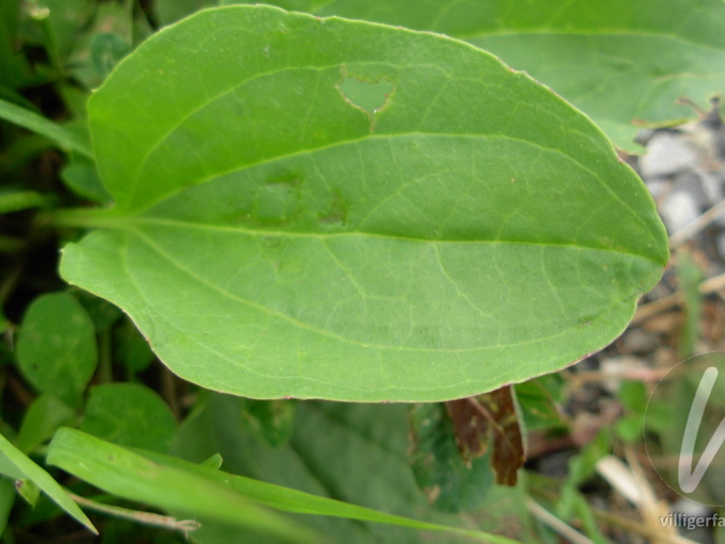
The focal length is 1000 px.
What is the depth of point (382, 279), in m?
0.168
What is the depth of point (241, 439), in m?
0.202
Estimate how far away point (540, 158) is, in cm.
16.2
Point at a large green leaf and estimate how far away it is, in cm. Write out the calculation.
Location: (355, 214)
Edge pixels: (99, 167), (661, 261)
Span in pixels = √((661 - 99)² + (261 - 167)²) = 570 px
Physical span ≈ 9.5 cm
Distance from the camera = focal length · physical span / span in pixels = 1000 · 9.5 / 570 = 16.7 cm
